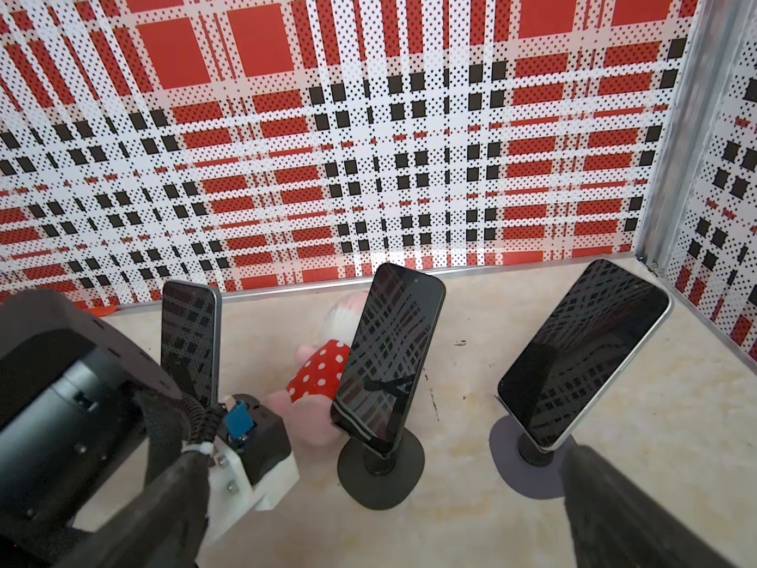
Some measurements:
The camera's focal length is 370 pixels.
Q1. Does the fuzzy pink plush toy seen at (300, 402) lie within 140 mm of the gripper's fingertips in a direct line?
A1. no

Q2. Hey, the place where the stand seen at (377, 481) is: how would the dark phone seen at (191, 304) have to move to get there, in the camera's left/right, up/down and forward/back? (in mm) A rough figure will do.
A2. 176 right / 158 down / 2 forward

